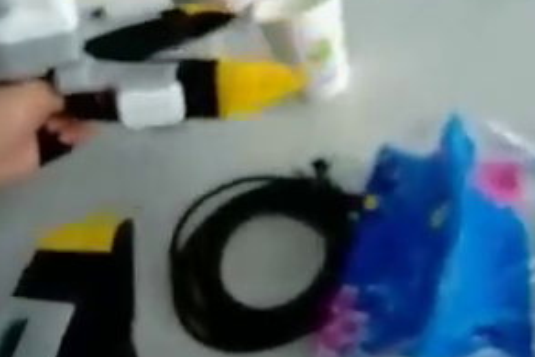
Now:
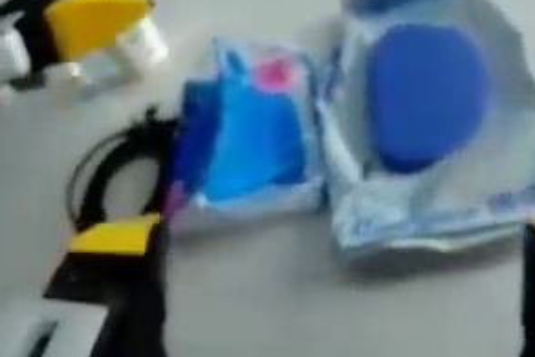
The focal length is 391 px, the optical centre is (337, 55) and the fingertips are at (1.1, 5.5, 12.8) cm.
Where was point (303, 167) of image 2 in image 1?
[531, 324]
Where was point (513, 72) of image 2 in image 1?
out of view
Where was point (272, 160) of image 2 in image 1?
[493, 301]
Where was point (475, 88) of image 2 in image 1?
out of view
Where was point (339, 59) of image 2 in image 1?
out of view
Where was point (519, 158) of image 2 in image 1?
out of view
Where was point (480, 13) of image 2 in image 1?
out of view
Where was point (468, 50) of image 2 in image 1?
out of view
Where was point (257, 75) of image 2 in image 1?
[485, 176]
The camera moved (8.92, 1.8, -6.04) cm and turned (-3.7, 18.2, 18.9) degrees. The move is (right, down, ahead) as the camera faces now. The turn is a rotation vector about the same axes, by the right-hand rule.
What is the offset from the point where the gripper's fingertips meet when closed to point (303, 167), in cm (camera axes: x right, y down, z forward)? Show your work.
In image 1: (531, 324)
Lens distortion: too large to triangulate
Estimated depth ~ 21.4 cm
Right of the camera ~ -1.9 cm
Down from the camera ~ 6.4 cm
Offset = (right, down, depth) - fingertips = (-1.9, 6.4, 21.4) - (1.1, 5.5, 12.8) = (-3.0, 0.9, 8.6) cm
Between the fingers? no
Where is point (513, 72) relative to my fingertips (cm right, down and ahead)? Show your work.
In image 1: out of view, so can't triangulate
Estimated depth ~ 20.1 cm
Right of the camera ~ 9.8 cm
Down from the camera ~ 0.9 cm
Offset = (right, down, depth) - fingertips = (9.8, 0.9, 20.1) - (1.1, 5.5, 12.8) = (8.7, -4.6, 7.3) cm
Between the fingers? no
